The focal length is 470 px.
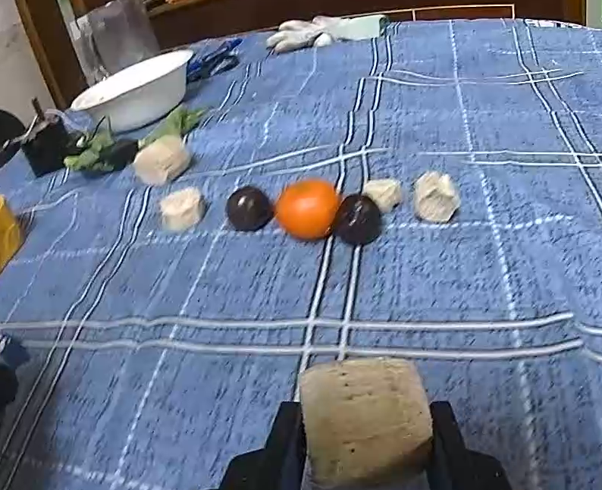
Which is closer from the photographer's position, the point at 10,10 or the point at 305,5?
the point at 305,5

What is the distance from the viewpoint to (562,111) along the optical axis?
1.028 feet

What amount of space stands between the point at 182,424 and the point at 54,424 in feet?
0.25

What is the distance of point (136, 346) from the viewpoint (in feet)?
0.72

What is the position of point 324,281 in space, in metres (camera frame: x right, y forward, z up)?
(0.011, 0.226, -0.017)

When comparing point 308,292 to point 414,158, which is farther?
point 414,158

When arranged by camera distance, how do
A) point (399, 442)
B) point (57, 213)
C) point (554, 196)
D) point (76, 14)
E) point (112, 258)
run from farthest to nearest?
point (76, 14), point (57, 213), point (112, 258), point (554, 196), point (399, 442)

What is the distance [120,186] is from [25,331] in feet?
0.51

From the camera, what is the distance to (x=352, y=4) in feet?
2.82

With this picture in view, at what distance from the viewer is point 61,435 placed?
187 millimetres

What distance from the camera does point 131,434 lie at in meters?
0.18

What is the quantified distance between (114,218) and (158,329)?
144 millimetres

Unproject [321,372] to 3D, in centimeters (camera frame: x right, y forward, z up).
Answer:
(0.5, 10.9, -3.1)

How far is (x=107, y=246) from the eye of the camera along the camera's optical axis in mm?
307

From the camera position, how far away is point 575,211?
22.1cm

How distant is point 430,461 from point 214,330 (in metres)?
0.14

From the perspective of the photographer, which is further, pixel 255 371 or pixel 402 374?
pixel 255 371

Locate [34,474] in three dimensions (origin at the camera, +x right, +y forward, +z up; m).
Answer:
(-0.128, 0.172, -0.099)

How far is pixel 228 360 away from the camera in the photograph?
20.0cm

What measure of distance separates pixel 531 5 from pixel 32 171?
894 mm

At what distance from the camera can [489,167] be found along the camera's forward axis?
27.2 centimetres

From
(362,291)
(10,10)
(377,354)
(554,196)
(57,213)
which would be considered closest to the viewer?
(377,354)
